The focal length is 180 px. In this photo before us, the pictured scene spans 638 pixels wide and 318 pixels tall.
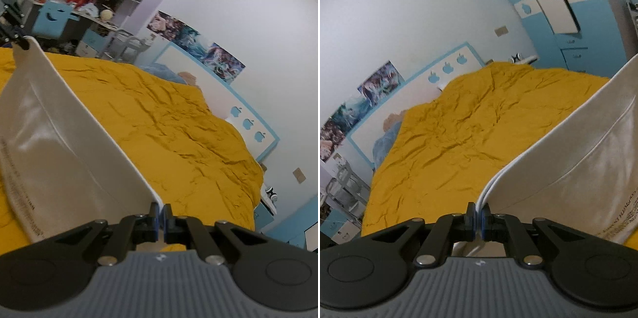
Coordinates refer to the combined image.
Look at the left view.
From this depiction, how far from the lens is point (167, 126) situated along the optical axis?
1159mm

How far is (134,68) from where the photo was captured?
4.424 ft

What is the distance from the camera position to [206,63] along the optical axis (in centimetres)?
179.8

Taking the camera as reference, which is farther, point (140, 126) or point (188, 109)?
point (188, 109)

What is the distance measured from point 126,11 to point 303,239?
334.6cm

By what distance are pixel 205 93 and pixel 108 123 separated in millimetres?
1382

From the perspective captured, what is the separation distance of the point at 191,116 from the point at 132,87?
51.2 cm

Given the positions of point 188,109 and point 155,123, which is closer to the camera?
point 155,123

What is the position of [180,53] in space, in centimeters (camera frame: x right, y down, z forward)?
(24.7, -122.2, 186.8)

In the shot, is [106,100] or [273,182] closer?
[106,100]

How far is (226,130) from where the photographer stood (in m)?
1.45

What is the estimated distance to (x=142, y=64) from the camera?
2.15 m

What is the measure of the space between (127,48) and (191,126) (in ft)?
4.64

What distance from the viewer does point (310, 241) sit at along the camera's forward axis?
1.08m

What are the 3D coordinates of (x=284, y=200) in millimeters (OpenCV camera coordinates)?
(1431, 456, 1703)

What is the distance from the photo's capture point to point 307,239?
1.14 metres

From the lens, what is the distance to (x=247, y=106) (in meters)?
1.67

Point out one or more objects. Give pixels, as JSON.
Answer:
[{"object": "garment", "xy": [60, 146]}]
